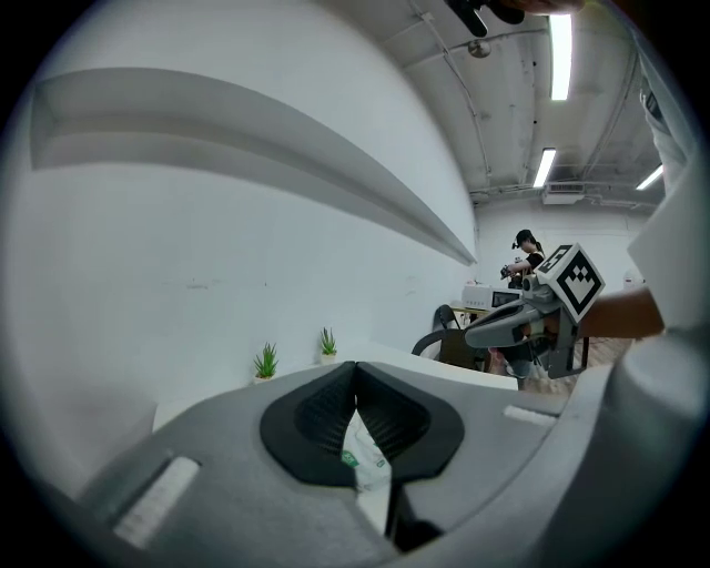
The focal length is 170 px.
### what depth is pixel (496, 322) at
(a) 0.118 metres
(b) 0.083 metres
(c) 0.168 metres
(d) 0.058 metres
c

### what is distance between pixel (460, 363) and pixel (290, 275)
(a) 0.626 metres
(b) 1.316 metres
b

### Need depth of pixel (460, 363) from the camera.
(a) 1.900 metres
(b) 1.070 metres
b

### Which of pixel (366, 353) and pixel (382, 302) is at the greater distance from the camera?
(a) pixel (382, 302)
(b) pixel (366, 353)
a

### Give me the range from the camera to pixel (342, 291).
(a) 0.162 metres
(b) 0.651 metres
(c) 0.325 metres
b

